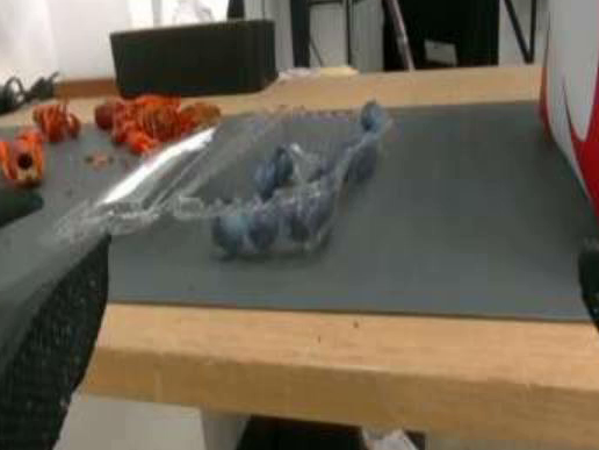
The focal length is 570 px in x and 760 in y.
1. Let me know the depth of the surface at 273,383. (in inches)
9.5 in
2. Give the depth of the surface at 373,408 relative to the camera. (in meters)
0.230 m
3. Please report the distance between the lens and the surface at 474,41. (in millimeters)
2296 mm
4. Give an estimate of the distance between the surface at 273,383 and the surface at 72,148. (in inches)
17.9 in
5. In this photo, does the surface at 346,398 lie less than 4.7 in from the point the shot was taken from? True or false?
false
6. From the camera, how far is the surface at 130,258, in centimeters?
34.4 cm
